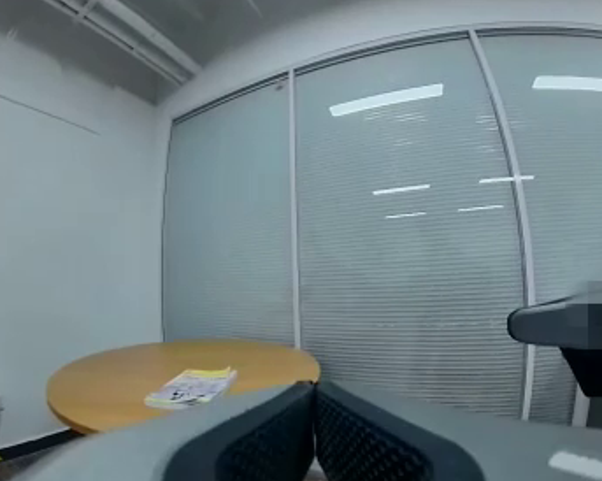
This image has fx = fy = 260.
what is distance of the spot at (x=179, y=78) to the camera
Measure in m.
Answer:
2.07 m
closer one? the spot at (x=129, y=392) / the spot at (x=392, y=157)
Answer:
The spot at (x=129, y=392)
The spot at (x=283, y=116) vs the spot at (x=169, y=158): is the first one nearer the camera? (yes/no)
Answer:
Yes
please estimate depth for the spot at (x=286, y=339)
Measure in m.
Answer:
1.38 m
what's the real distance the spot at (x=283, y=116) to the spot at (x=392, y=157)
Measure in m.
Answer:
0.76 m
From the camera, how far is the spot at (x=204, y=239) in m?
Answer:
1.73 m
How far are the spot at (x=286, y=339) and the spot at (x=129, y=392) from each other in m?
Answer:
0.87 m
